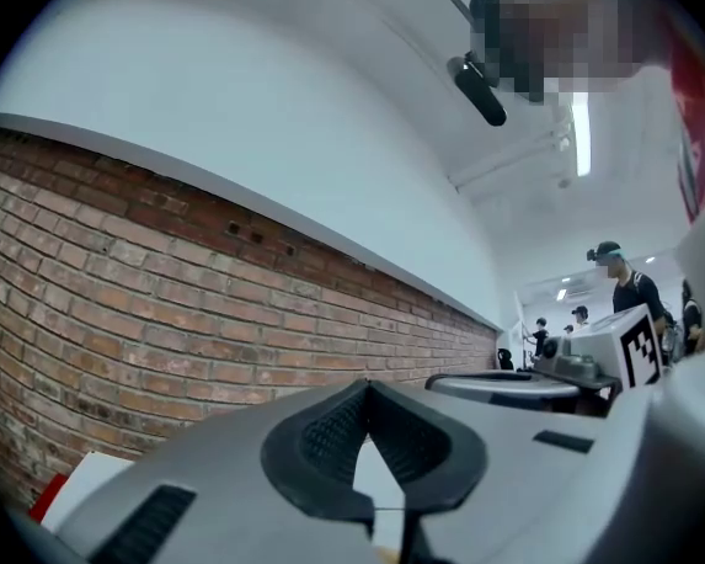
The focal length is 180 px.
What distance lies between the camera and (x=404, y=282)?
1022 millimetres

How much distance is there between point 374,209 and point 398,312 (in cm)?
51.7

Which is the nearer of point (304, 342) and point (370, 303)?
point (304, 342)

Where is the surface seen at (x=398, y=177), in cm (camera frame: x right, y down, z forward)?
(26.0, -61.5, 100.0)

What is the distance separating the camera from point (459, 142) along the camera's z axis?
166.1 cm

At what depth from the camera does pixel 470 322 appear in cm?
164.6

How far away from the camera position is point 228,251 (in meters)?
0.513

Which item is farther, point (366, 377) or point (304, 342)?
point (366, 377)

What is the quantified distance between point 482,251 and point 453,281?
4.559 ft

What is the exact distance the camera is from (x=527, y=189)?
1.921 meters

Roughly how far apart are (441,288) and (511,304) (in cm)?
249.5

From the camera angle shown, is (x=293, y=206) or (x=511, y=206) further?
(x=511, y=206)

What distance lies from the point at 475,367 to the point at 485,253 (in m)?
1.526

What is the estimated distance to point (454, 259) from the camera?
4.244 ft

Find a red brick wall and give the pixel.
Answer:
(156,283)

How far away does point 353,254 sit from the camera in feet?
2.411

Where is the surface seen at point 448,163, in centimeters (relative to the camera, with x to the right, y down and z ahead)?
(116.8, -149.8, 193.8)

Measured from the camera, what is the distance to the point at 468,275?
4.755ft
